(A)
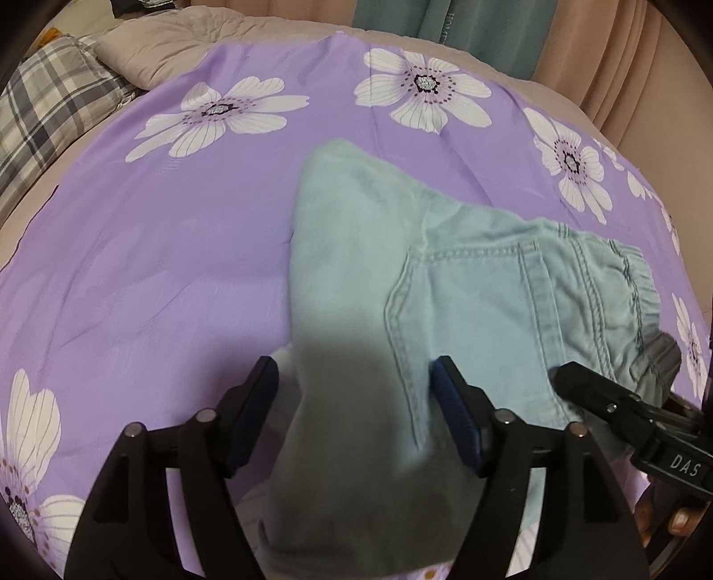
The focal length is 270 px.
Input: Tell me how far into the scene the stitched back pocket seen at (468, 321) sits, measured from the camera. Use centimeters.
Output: approximately 12.8 cm
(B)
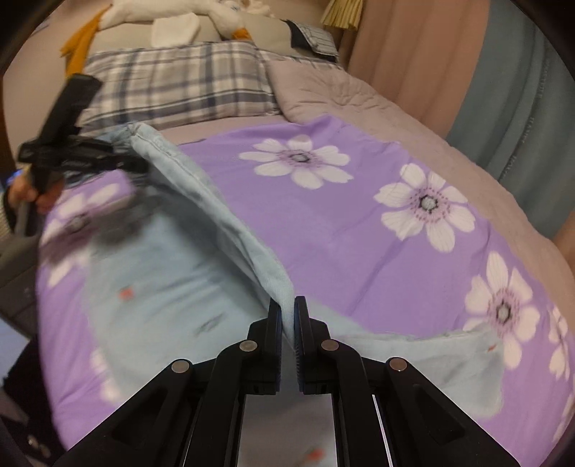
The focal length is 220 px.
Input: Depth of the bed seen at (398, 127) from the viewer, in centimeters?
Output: approximately 76.3 cm
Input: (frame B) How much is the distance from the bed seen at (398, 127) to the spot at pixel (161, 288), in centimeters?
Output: approximately 99.8 cm
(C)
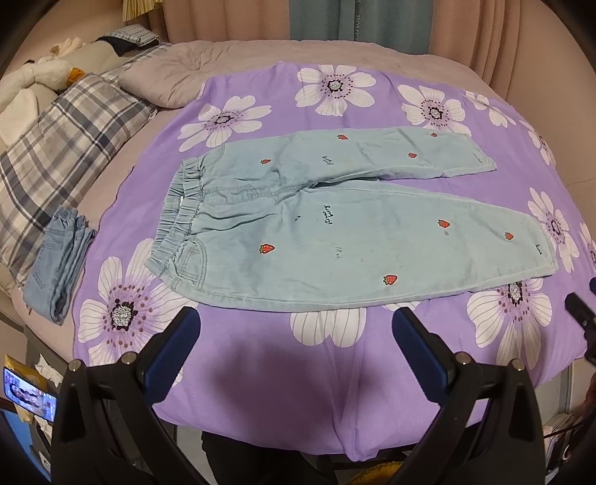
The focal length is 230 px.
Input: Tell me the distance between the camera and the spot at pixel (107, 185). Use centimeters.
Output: approximately 39.9 cm
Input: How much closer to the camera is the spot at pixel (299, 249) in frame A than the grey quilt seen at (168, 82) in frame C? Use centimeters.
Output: 42.9 cm
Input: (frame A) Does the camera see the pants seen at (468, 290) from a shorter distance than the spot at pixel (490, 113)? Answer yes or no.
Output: yes
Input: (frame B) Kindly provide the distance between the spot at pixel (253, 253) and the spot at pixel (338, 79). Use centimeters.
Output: approximately 98.9 cm
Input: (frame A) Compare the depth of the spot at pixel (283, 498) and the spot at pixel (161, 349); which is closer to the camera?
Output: the spot at pixel (283, 498)
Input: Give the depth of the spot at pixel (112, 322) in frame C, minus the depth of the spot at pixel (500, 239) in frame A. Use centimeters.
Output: 8.2 cm
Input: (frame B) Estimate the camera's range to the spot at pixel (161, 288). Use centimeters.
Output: approximately 21.4 cm
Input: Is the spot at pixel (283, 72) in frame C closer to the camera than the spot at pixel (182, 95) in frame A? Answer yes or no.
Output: no
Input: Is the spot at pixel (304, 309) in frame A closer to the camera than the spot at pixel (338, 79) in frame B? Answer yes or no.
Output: yes
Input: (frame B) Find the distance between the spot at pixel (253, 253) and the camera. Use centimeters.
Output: approximately 12.1 cm
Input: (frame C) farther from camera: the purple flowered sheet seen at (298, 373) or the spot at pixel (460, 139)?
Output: the spot at pixel (460, 139)
